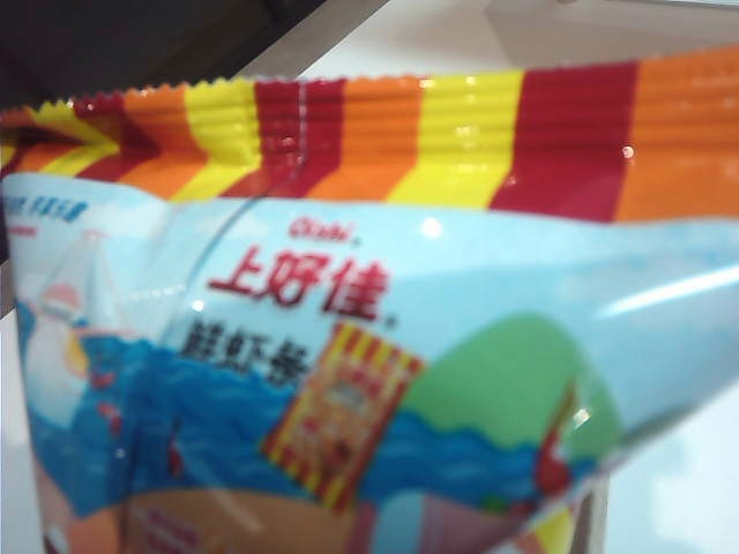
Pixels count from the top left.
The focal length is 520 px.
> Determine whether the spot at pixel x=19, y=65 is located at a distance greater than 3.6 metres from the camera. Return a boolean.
False
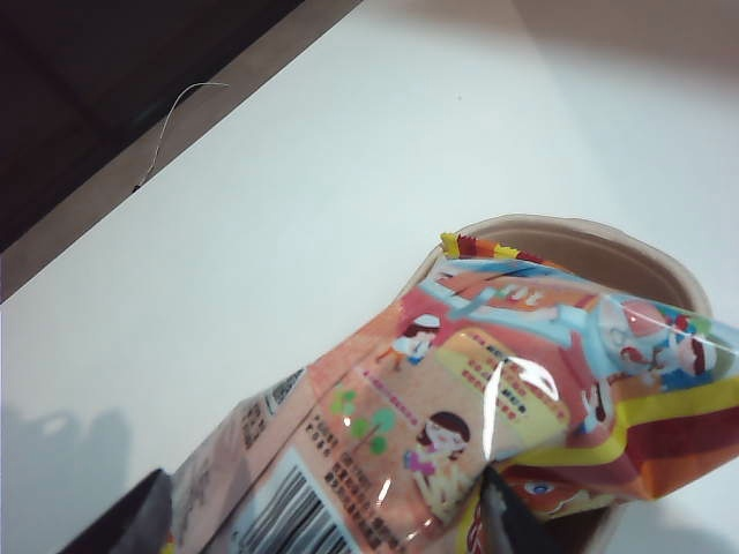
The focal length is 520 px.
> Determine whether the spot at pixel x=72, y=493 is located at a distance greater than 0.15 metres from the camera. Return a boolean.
True
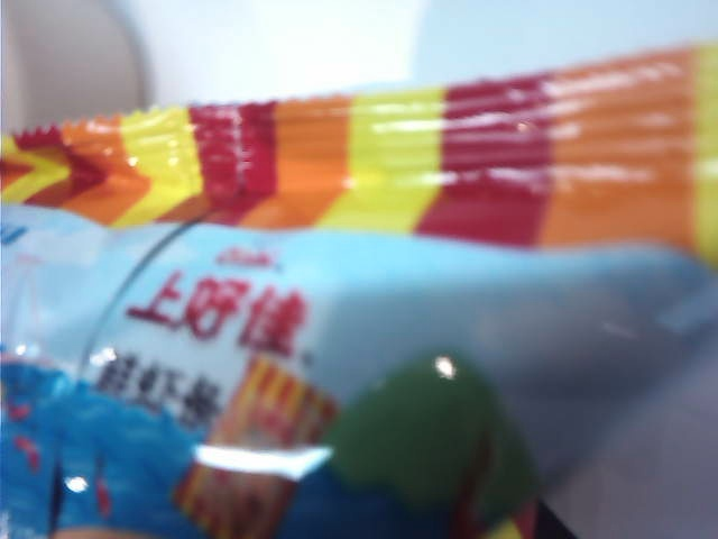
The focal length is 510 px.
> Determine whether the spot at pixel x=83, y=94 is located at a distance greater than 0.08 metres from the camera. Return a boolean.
True
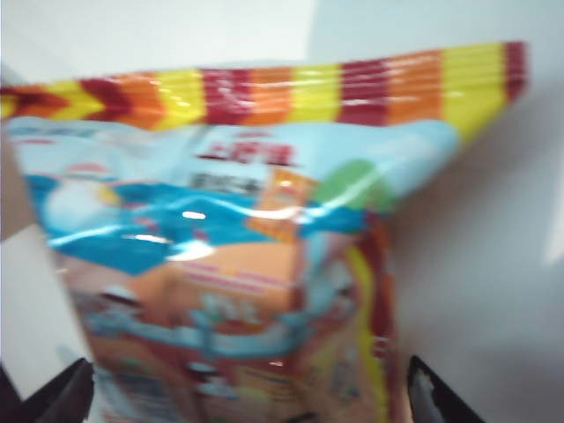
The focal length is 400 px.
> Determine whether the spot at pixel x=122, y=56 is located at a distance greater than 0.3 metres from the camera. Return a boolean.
False
